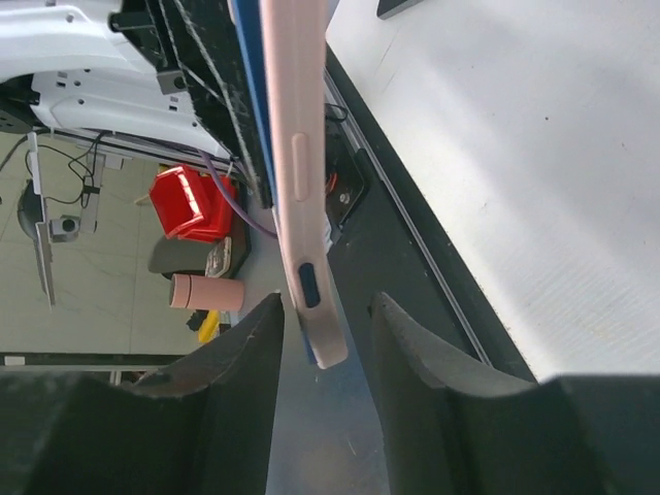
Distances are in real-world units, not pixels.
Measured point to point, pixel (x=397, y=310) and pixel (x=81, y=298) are 293.9 cm apart.
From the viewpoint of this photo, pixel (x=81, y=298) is 255.9 cm away.
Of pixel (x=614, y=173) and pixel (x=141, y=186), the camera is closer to pixel (x=614, y=173).
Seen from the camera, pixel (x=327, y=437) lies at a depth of 46.4 cm.
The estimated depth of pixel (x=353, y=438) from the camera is 42.1 cm.
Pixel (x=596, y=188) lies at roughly 25.0 cm from the camera.
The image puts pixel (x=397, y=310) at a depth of 12.1 cm.
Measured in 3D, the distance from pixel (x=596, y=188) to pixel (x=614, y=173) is 1.2 cm.
